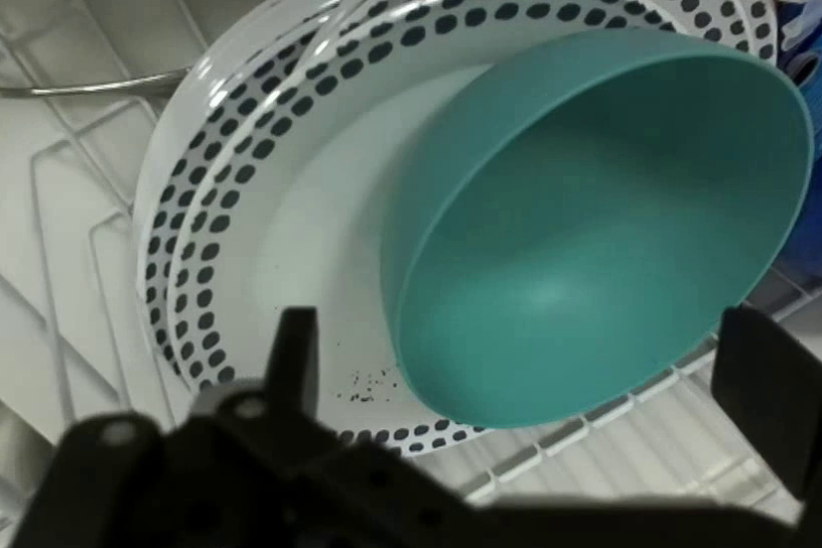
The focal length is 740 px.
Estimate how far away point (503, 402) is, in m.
0.308
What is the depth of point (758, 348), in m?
0.143
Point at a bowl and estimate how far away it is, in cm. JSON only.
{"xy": [601, 219], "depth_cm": 33.2}
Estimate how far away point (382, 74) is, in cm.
26.2
